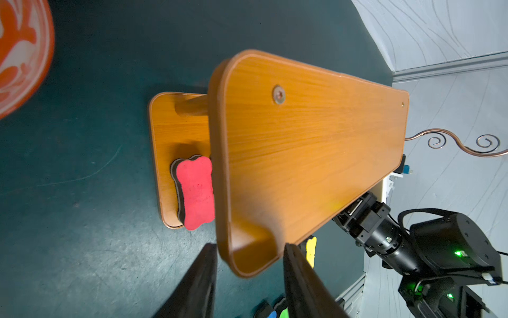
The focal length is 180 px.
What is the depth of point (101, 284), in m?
0.17
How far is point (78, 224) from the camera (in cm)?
15.0
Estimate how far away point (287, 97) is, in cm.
8.5
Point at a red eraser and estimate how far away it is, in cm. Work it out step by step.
Position in the image: (191, 171)
Opposite edges: (189, 158), (200, 225)
Apparent size = sqrt((200 - 189)^2 + (225 - 158)^2) = 68 px
Physical size: about 6.8 cm
Distance from the camera = focal length * physical size / apparent size = 180 * 6.8 / 68 = 18.0 cm
